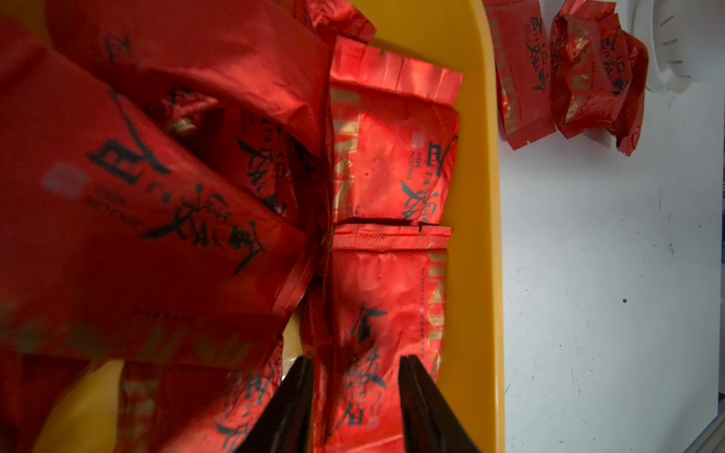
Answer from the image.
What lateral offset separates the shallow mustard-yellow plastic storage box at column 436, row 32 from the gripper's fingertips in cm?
3.2 to the right

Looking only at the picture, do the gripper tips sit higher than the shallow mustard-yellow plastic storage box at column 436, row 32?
no

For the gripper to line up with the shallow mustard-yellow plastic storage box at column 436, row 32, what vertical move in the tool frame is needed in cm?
10.6 up

